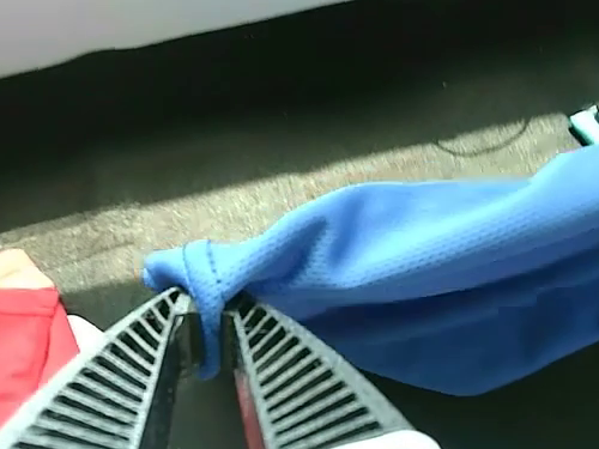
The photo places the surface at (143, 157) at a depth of 453 mm.
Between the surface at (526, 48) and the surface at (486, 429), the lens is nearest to the surface at (486, 429).
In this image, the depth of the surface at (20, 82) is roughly 490 mm.
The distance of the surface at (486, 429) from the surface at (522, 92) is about 268 mm.
